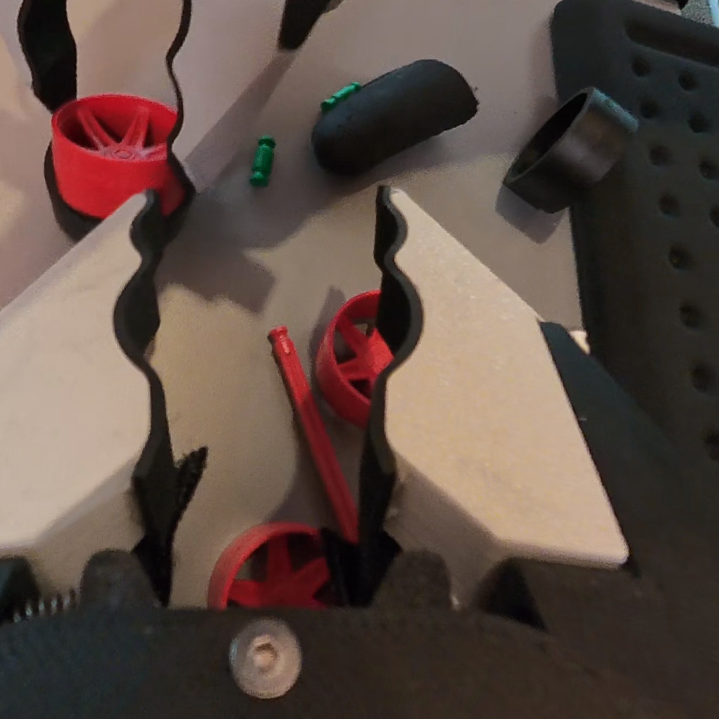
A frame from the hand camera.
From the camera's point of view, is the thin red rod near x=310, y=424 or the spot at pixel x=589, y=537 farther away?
the thin red rod near x=310, y=424
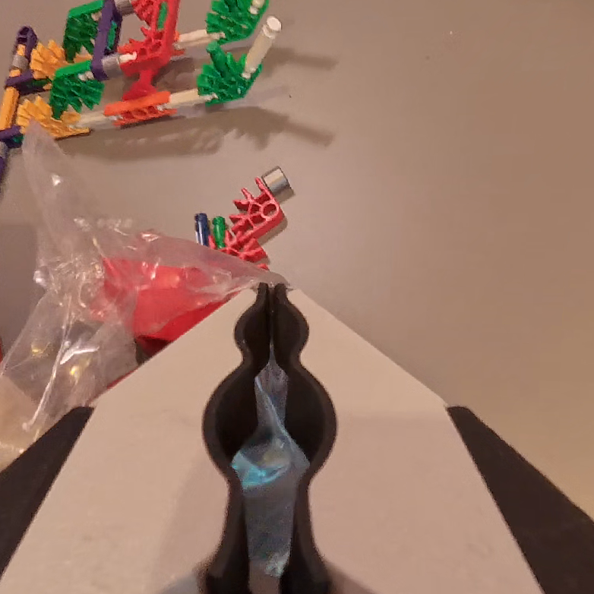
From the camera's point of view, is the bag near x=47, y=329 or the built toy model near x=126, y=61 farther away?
the built toy model
